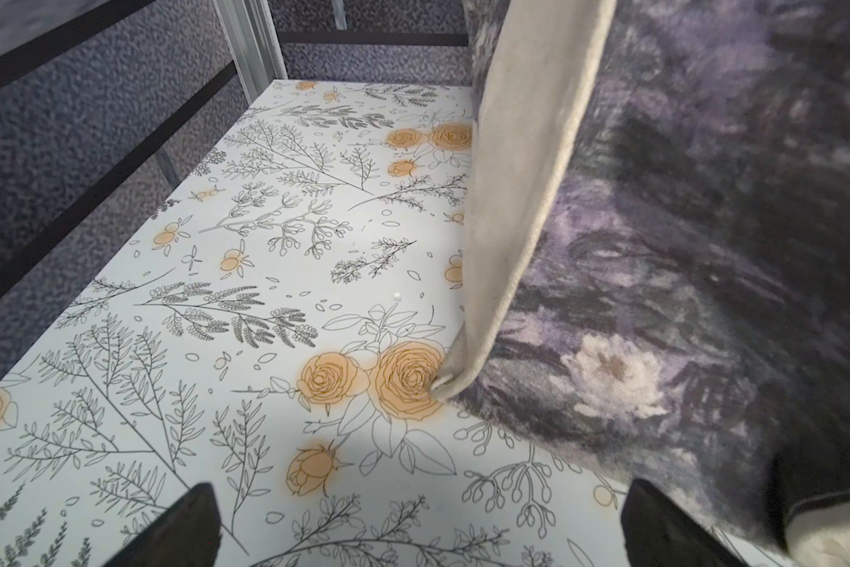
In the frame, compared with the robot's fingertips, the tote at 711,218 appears higher.
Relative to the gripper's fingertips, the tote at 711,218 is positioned 3.5 inches to the right, 1.7 inches up and 2.2 inches forward.
